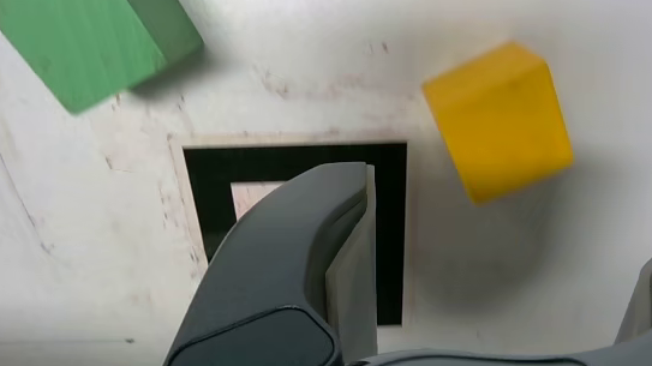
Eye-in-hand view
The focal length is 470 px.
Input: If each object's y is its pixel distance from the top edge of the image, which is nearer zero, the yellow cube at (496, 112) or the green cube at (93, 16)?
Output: the green cube
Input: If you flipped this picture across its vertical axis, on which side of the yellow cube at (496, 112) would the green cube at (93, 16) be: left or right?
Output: right
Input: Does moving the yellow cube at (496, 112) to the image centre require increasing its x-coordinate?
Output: no
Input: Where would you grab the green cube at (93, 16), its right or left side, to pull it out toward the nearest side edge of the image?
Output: left
